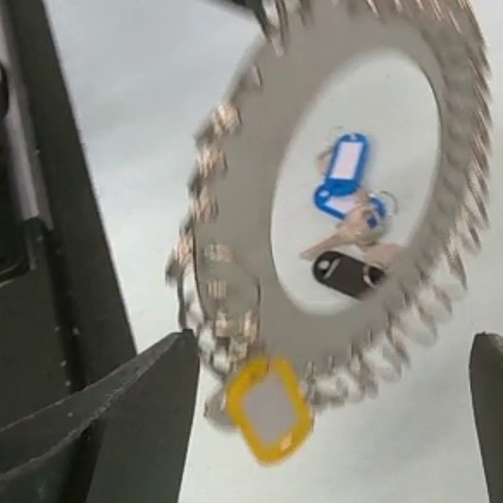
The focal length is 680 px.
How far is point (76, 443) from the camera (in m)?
0.09
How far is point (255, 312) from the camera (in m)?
0.19
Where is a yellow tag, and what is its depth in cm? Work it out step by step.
Location: (267, 405)
Edges: (240, 426), (301, 390)
Span in the image = sqrt((301 - 240)**2 + (426 - 390)**2) = 71 px
Real span ~ 2.1 cm
Distance from the camera = focal length * real span / span in the image = 680 * 2.1 / 71 = 20.1 cm
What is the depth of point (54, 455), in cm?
8.1
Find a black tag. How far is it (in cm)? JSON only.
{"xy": [336, 271], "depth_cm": 39.2}
